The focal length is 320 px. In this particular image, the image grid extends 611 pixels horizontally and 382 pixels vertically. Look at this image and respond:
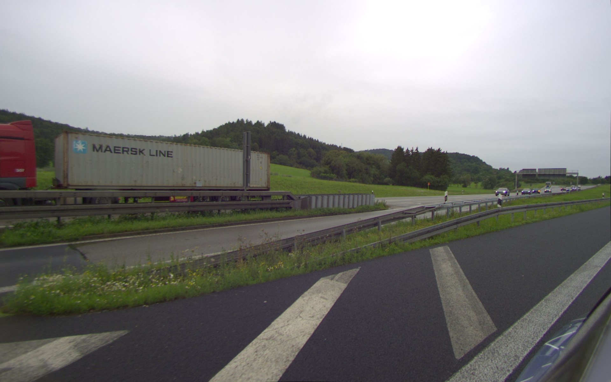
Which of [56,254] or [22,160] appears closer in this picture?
[56,254]

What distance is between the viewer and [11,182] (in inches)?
516

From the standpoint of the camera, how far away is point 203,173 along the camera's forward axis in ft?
63.3

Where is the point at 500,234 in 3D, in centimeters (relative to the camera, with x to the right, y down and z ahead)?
(658, 150, 1045)

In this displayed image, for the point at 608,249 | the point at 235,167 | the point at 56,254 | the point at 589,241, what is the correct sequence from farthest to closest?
the point at 235,167, the point at 589,241, the point at 608,249, the point at 56,254

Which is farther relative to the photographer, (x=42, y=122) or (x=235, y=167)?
(x=235, y=167)

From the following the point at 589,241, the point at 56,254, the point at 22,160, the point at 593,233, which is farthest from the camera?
the point at 22,160

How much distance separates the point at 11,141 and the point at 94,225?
7.82 metres

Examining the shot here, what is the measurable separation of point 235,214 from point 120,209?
418 centimetres

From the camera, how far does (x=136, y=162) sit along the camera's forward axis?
16.6 meters

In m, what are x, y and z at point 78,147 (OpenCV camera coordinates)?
(-10.42, -1.80, 14.78)

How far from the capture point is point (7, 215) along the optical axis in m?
8.26

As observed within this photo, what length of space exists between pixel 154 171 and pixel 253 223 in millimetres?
8171

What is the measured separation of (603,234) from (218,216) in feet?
44.6

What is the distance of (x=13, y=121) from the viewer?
13.8 m

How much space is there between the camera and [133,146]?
16.5 meters

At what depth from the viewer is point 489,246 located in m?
8.27

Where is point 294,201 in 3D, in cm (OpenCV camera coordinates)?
(-35, 68, 1552)

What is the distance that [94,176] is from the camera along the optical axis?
1527 centimetres

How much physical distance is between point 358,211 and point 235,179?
27.3ft

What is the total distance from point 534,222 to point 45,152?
72.0 ft

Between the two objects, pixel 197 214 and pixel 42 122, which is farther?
pixel 42 122

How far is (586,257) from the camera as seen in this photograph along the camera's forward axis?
23.0 ft
